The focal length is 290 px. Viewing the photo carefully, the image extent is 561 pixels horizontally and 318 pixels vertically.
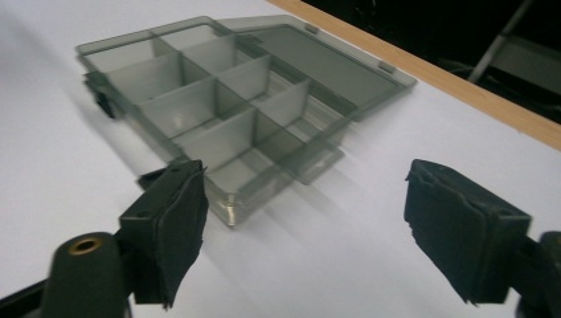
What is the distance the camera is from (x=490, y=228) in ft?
0.205

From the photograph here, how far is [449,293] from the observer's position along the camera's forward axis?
17.5 centimetres

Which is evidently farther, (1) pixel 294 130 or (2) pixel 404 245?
(1) pixel 294 130

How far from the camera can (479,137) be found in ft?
0.927

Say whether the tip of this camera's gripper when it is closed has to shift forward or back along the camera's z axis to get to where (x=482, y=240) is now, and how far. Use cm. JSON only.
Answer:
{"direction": "back", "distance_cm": 4.8}

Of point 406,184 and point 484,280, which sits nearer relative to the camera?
point 484,280

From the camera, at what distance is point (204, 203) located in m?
0.093

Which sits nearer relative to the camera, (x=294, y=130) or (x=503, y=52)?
(x=294, y=130)

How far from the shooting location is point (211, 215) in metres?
0.191

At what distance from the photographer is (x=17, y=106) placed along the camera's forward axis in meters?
0.240

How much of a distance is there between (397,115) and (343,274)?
0.181m

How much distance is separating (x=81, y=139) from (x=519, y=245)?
0.869 ft

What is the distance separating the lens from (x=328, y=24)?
18.52 inches

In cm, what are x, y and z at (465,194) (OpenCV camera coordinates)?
(4.6, 0.8, 7.0)

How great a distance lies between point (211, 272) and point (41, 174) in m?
0.141

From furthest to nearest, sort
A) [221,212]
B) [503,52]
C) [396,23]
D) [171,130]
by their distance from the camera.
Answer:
[396,23]
[503,52]
[171,130]
[221,212]

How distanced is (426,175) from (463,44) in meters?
1.974

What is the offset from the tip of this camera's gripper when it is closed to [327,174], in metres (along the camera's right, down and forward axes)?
(0.029, 0.003, 0.116)

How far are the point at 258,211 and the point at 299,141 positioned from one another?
0.056m

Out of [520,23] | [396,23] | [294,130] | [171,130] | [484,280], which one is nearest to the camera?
[484,280]

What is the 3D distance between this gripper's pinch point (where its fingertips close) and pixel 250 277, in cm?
8.6

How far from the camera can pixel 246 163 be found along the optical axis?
0.224 meters

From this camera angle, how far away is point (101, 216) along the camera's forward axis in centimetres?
18.2

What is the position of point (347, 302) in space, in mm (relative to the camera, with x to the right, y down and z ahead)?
(39, 82, 164)

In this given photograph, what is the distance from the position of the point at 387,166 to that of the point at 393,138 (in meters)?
0.039

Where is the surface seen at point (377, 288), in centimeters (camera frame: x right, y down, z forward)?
(5.9, 7.7, 17.2)

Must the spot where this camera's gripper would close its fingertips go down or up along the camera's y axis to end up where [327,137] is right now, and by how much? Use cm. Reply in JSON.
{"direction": "up", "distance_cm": 2.4}
